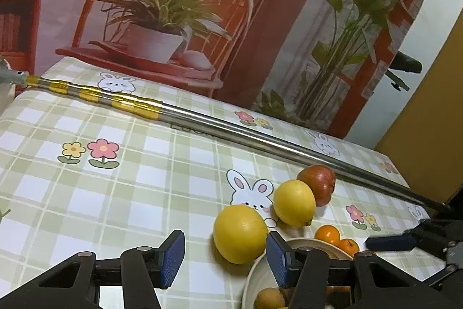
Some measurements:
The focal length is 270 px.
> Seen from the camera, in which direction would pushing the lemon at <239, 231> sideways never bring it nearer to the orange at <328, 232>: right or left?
left
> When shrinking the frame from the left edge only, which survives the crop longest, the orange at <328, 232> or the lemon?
the orange
